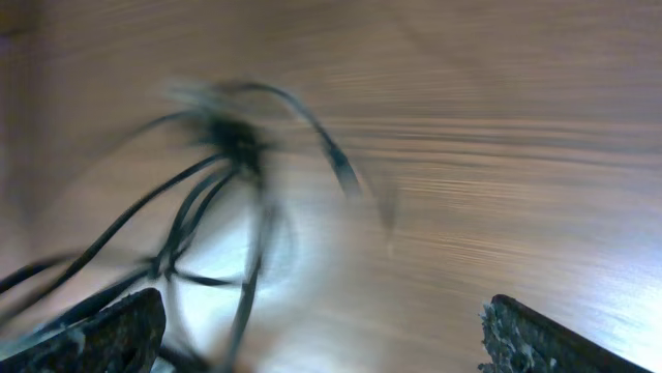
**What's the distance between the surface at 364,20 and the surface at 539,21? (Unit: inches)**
I'd say 5.0 in.

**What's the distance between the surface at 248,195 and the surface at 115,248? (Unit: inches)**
I'd say 12.7 in.

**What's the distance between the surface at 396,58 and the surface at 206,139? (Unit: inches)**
I'd say 9.4 in.

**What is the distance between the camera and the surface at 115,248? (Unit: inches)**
I'd say 21.6 in.

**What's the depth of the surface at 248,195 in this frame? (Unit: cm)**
Somewhere near 38.2 cm.

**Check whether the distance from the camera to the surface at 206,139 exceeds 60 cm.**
no

